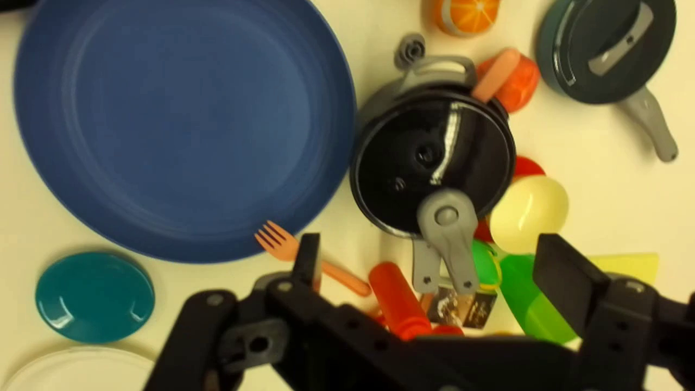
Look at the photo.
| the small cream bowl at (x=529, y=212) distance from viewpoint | 15.4 in |
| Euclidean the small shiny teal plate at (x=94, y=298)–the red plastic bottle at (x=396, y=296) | 11.0 in |
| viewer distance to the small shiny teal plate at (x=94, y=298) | 14.5 in |
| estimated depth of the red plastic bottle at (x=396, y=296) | 14.4 in |
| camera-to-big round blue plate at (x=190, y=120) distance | 12.9 in |
